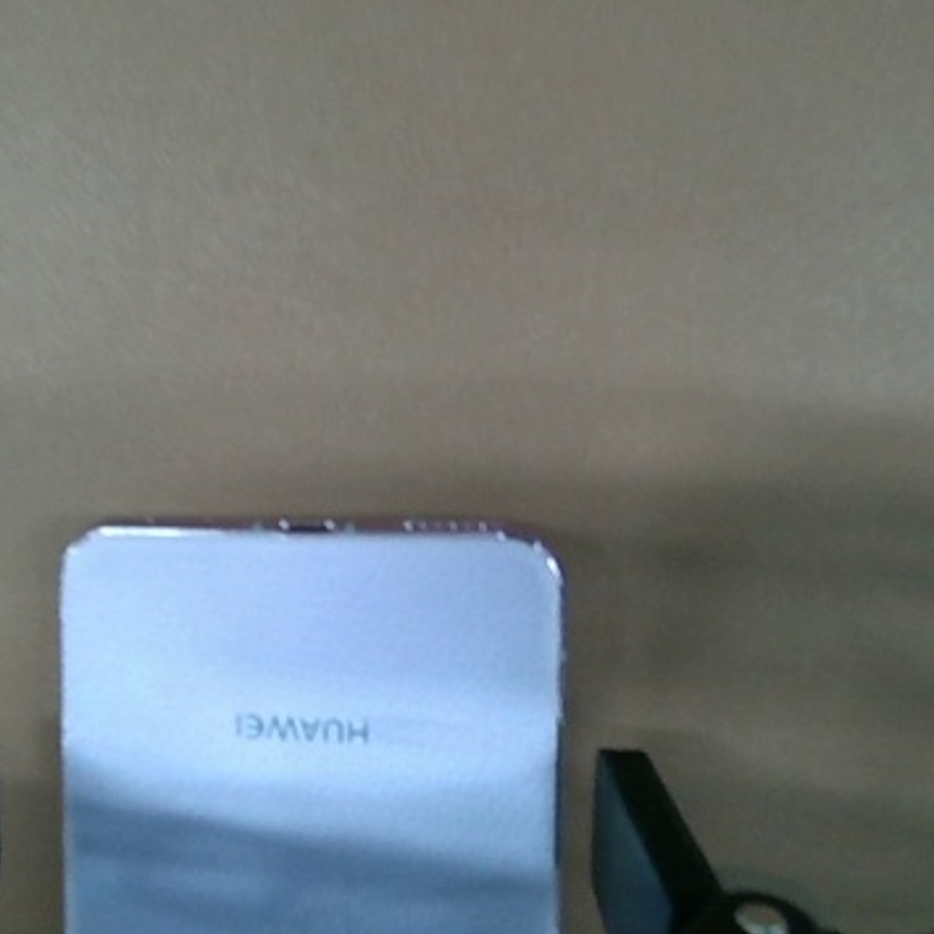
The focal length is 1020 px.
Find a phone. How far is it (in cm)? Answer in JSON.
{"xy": [309, 709], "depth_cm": 14.6}
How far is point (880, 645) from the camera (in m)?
0.160
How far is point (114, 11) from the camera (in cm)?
16.2
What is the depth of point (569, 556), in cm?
16.1
